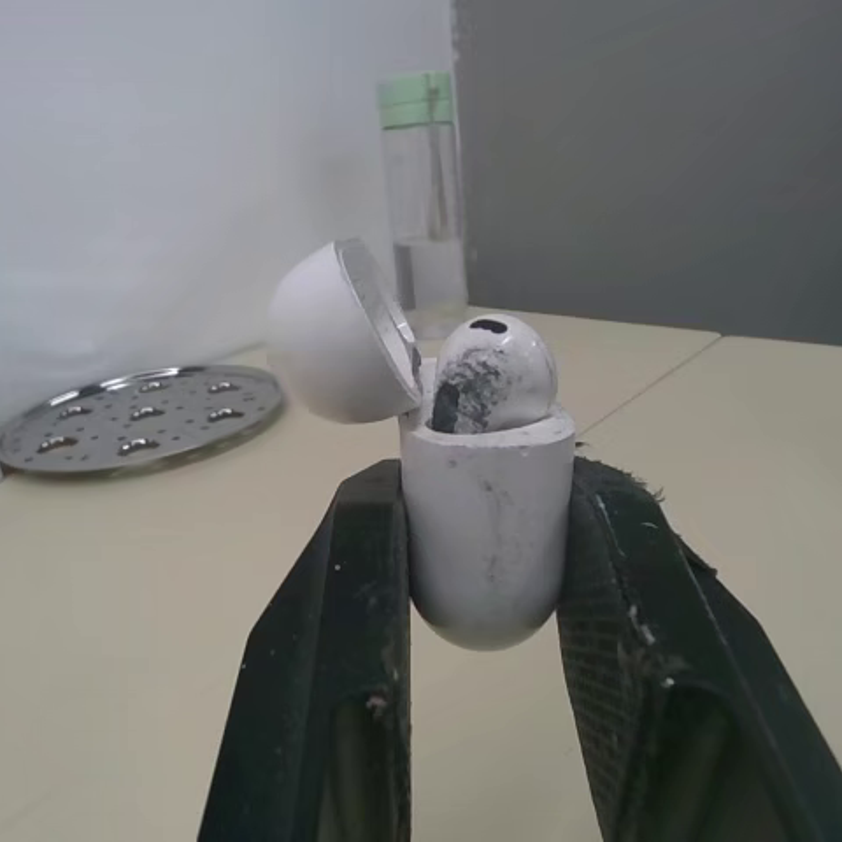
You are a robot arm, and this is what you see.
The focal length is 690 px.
would the lid located at (411, 100) be more than 2 cm across
Return a boolean. True
Between the lid located at (411, 100) and the earbud located at (497, 372), which is at greater depth? The lid
Width of the earbud located at (497, 372) please. 1.3 cm
How long is it, the lid located at (411, 100)? 7.1 cm
How distant is the lid located at (411, 100) from the earbud located at (497, 372)? 62.8 cm
